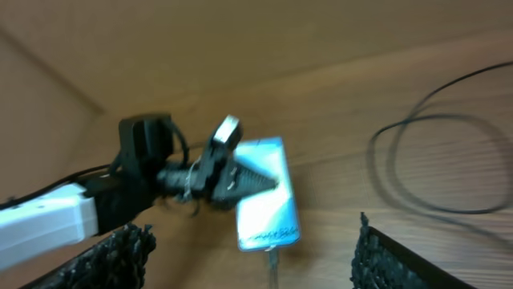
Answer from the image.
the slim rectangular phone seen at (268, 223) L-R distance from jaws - Right: 17 mm.
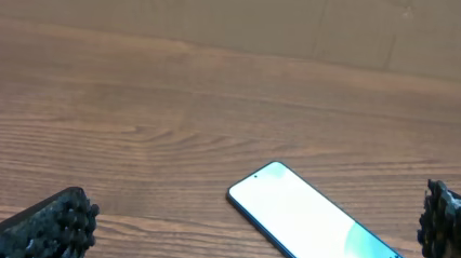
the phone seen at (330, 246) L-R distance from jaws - Right: 59 mm.
